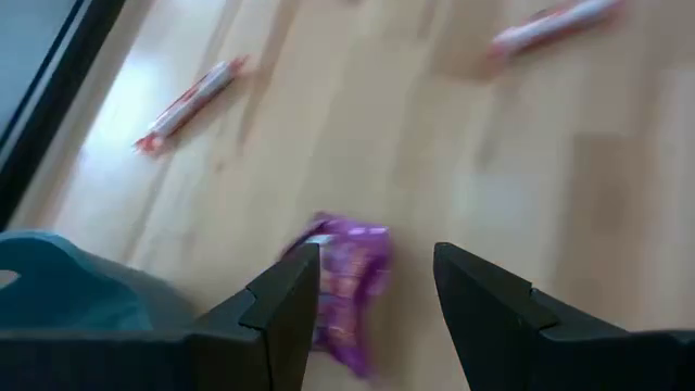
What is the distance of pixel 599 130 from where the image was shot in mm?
185

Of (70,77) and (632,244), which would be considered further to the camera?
(70,77)

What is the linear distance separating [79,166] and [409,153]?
0.22m

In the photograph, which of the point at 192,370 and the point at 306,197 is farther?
the point at 306,197

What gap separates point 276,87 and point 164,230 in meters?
0.11

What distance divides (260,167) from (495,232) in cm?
13.8

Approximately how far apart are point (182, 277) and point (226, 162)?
0.07 m

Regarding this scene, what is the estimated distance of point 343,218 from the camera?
0.637 ft

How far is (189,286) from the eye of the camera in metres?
0.20

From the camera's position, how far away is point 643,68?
0.19 meters

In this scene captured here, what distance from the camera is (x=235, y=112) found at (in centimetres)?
22.5

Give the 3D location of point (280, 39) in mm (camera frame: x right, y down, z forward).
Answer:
(-46, -107, 235)

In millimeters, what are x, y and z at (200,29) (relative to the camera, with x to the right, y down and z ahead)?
(-106, -120, 248)

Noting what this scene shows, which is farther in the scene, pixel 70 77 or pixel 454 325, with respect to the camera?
pixel 70 77

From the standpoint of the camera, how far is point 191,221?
0.688 feet

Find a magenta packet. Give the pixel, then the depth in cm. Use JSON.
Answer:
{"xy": [346, 288], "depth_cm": 16.5}

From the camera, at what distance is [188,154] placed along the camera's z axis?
222mm

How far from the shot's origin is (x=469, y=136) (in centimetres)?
19.6
